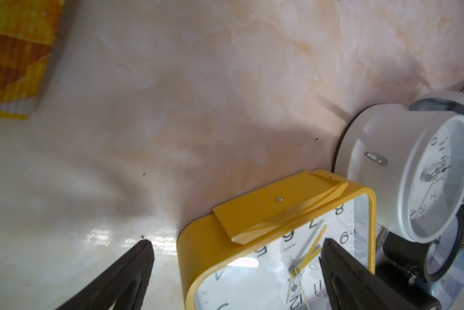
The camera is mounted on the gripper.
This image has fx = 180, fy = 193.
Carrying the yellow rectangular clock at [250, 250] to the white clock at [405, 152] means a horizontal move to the right in the frame.
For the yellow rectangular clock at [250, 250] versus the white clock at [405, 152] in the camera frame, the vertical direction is down.
